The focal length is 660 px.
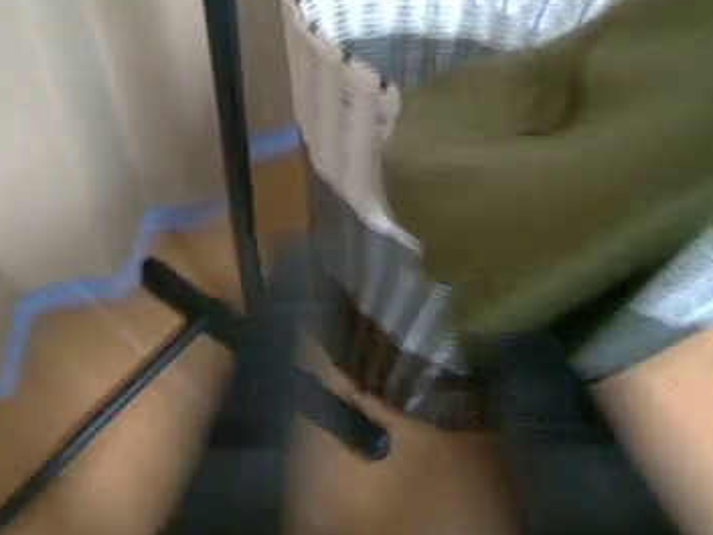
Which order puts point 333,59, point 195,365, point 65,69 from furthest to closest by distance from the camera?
point 195,365 → point 65,69 → point 333,59

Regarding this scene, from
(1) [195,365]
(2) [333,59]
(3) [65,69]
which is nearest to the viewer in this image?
(2) [333,59]

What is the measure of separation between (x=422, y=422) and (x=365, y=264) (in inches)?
12.89

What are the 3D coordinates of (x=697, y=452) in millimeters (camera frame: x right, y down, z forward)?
(433, 237, 841)

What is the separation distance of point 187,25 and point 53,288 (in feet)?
1.190

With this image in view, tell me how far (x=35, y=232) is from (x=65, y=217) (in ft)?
0.138

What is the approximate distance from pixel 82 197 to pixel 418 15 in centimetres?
44.1

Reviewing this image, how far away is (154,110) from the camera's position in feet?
2.504

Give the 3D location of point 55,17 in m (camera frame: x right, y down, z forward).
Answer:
(-0.285, -0.237, 0.605)

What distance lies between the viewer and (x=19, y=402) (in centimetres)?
79.5

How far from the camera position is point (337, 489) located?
78.8 cm

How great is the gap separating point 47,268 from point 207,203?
9.43 inches

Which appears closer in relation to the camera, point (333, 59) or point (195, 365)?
point (333, 59)

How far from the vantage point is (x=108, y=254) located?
33.42 inches

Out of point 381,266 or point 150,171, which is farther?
point 150,171

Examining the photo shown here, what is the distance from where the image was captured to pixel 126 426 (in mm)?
796

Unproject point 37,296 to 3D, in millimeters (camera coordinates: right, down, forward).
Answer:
(-394, 36, 785)

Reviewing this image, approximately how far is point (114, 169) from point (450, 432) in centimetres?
52.6

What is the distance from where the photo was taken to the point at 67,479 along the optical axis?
2.476 ft

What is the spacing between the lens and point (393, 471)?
0.806 m

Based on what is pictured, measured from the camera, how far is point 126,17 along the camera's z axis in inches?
26.21

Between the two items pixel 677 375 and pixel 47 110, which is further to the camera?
pixel 677 375

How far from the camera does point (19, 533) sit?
2.337 ft
